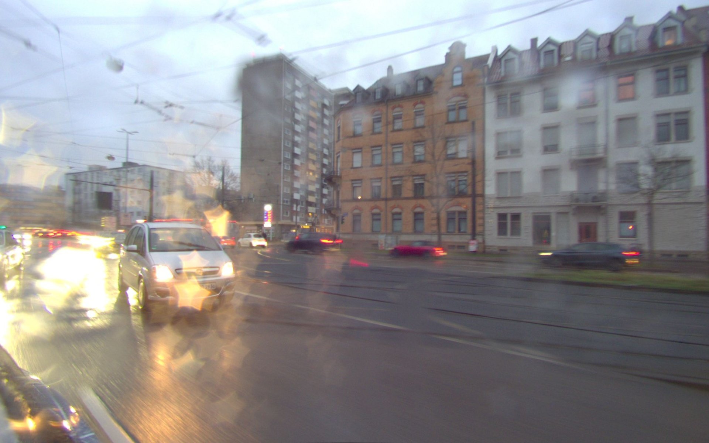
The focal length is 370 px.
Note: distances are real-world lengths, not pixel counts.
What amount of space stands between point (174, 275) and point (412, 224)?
1227 inches

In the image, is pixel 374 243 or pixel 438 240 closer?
pixel 438 240

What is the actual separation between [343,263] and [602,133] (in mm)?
24107

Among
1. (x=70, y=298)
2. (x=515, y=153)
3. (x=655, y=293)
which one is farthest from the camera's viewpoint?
(x=515, y=153)

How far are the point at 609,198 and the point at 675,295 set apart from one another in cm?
2294

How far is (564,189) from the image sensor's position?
3040 centimetres

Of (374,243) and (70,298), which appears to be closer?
(70,298)

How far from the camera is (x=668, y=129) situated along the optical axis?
1250 inches

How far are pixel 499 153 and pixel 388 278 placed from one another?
2543cm

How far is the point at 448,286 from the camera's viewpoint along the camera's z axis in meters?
10.8

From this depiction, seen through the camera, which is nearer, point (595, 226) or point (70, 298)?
point (70, 298)

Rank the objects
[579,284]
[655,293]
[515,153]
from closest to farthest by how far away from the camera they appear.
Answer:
[655,293] < [579,284] < [515,153]

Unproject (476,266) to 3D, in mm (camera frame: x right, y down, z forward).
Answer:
(9990, 3521, 28872)

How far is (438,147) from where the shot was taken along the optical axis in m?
35.7

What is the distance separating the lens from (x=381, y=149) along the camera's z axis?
38835 millimetres

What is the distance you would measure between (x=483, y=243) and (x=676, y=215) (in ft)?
44.5

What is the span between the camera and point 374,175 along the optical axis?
1538 inches

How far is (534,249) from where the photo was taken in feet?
103

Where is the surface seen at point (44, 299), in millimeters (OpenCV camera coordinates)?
(-6495, 1633, 7852)

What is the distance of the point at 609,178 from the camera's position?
28.9 metres

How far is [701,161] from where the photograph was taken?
1034 inches

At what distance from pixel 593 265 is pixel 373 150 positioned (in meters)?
24.6

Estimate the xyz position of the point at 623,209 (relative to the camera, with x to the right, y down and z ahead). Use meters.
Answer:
(21.13, -0.79, 28.40)
